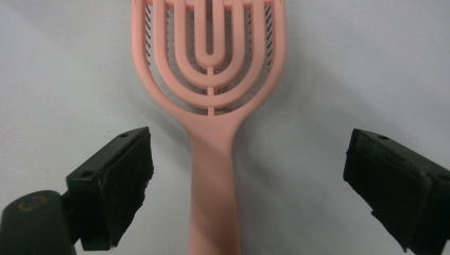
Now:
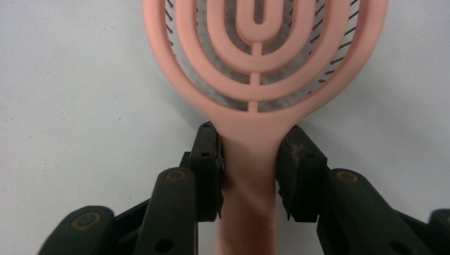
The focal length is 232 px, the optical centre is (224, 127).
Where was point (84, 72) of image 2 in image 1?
[83, 98]
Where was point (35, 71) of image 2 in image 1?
[46, 99]
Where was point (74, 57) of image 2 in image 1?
[76, 87]
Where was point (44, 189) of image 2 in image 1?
hidden
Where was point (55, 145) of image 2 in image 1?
[56, 155]
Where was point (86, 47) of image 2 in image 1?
[86, 79]
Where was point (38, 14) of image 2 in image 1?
[52, 59]
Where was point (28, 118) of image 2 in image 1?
[36, 135]
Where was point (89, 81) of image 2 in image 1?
[87, 104]
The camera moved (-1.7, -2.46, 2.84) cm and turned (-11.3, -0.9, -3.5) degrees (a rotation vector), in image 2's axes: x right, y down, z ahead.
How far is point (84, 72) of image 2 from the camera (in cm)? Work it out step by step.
Same point in image 1: (83, 98)
Lens distortion: small
With the camera's turn undone = (83, 98) rotated by (11.3, 0.9, 3.5) degrees = (85, 41)
Disparity in y = 41 − 72 = -31 px
Pixels from centre = 41 − 127 = -86 px
Depth = (focal length × move down − pixels from centre × move ahead) ÷ disparity = (232 × (-2.46) − (-86) × 2.84) ÷ (-31) = (-570.72 − (-244.24)) ÷ (-31) = -326.48 ÷ (-31) = 10.5 cm
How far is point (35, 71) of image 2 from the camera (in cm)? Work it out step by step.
Same point in image 1: (46, 99)
Lens distortion: small
With the camera's turn undone = (46, 99) rotated by (11.3, 0.9, 3.5) degrees = (47, 40)
Disparity in y = 40 − 71 = -31 px
Pixels from centre = 40 − 127 = -87 px
Depth = (focal length × move down − pixels from centre × move ahead) ÷ disparity = (232 × (-2.46) − (-87) × 2.84) ÷ (-31) = (-570.72 − (-247.08)) ÷ (-31) = -323.64 ÷ (-31) = 10.4 cm
